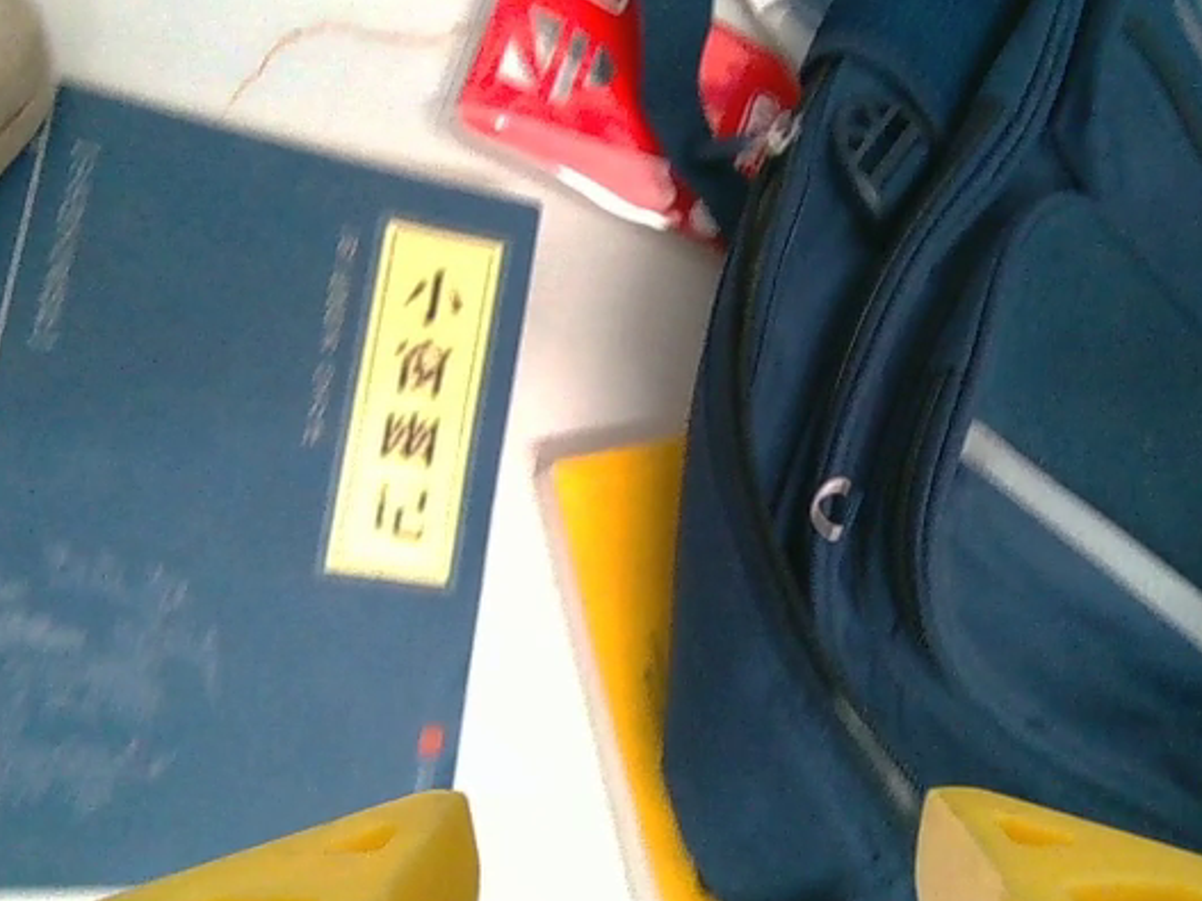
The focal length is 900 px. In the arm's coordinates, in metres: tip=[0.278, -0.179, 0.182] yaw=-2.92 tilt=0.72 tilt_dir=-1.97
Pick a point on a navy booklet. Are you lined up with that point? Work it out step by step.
Navy booklet: at (238, 343)
Where the gripper would land, going straight down: (429, 704)
Gap right in the image: about -0.048 m
Gap up in the image: about 0.089 m
Image right, in the arm's axes = (cos(yaw), sin(yaw)) = (cos(-2.92), sin(-2.92)) = (-0.976, -0.220)
Image up, in the arm's axes = (-sin(yaw), cos(yaw)) = (0.220, -0.976)
Move = gap right * image right + gap up * image up = -0.048 * (-0.976, -0.220) + 0.089 * (0.220, -0.976) = (0.066, -0.076) m
Target = tip + move = (0.278, -0.179) + (0.066, -0.076) = (0.344, -0.255) m
Length of the move = sqrt(0.066^2 + (-0.076)^2) = 0.101 m
Lined up (within 0.02 m)? 0.101 >= 0.02, so no
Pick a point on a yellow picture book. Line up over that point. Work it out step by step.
Yellow picture book: at (614, 496)
Where the gripper would land, going straight down: (429, 704)
Gap right in the image: about 0.049 m
Gap up in the image: about 0.055 m
Image right, in the arm's axes = (cos(yaw), sin(yaw)) = (cos(-2.92), sin(-2.92)) = (-0.976, -0.220)
Image up, in the arm's axes = (-sin(yaw), cos(yaw)) = (0.220, -0.976)
Move = gap right * image right + gap up * image up = 0.049 * (-0.976, -0.220) + 0.055 * (0.220, -0.976) = (-0.036, -0.064) m
Target = tip + move = (0.278, -0.179) + (-0.036, -0.064) = (0.242, -0.243) m
Length of the move = sqrt((-0.036)^2 + (-0.064)^2) = 0.073 m
Lined up to begin with (within 0.02 m)? 0.073 >= 0.02, so no
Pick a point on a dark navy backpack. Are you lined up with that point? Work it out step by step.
Dark navy backpack: at (1050, 489)
Where the gripper would land, going straight down: (429, 704)
Gap right in the image: about 0.141 m
Gap up in the image: about 0.052 m
Image right, in the arm's axes = (cos(yaw), sin(yaw)) = (cos(-2.92), sin(-2.92)) = (-0.976, -0.220)
Image up, in the arm's axes = (-sin(yaw), cos(yaw)) = (0.220, -0.976)
Move = gap right * image right + gap up * image up = 0.141 * (-0.976, -0.220) + 0.052 * (0.220, -0.976) = (-0.126, -0.082) m
Target = tip + move = (0.278, -0.179) + (-0.126, -0.082) = (0.152, -0.261) m
Length of the move = sqrt((-0.126)^2 + (-0.082)^2) = 0.150 m
Lined up (within 0.02 m)? 0.150 >= 0.02, so no
